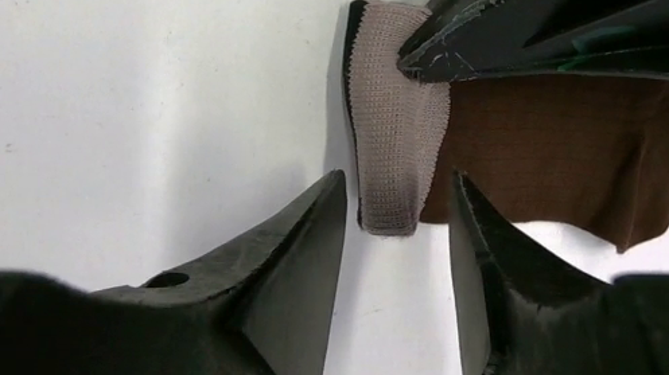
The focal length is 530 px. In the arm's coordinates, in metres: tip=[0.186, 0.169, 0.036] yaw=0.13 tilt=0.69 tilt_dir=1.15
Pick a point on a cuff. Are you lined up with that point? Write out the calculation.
Cuff: pixel (393, 116)
Where the gripper would land if lowered straight down: (381, 169)
Gap right in the picture: about 0.005 m
Gap up in the picture: about 0.015 m
Picture right, in the arm's axes = (cos(yaw), sin(yaw)) = (cos(0.13), sin(0.13)) = (0.992, 0.130)
Picture up, in the arm's axes = (-sin(yaw), cos(yaw)) = (-0.130, 0.992)
Move = gap right * picture right + gap up * picture up = 0.005 * (0.992, 0.130) + 0.015 * (-0.130, 0.992) = (0.003, 0.016) m
New position = tip + move = (0.186, 0.169) + (0.003, 0.016) = (0.189, 0.185) m
Distance to move = sqrt(0.003^2 + 0.016^2) = 0.016 m
Lined up (within 0.02 m)? 0.016 < 0.02, so yes
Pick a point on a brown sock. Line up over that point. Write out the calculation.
Brown sock: pixel (592, 155)
Where the gripper would land if lowered straight down: (381, 169)
Gap right in the picture: about 0.096 m
Gap up in the picture: about -0.017 m (measured in the arm's xy plane; from this camera angle, the point appears above the landing spot)
Picture right, in the arm's axes = (cos(yaw), sin(yaw)) = (cos(0.13), sin(0.13)) = (0.992, 0.130)
Picture up, in the arm's axes = (-sin(yaw), cos(yaw)) = (-0.130, 0.992)
Move = gap right * picture right + gap up * picture up = 0.096 * (0.992, 0.130) + (-0.017) * (-0.130, 0.992) = (0.097, -0.004) m
New position = tip + move = (0.186, 0.169) + (0.097, -0.004) = (0.283, 0.165) m
Distance to move = sqrt(0.097^2 + (-0.004)^2) = 0.097 m
Already lined up (within 0.02 m)? 0.097 >= 0.02, so no
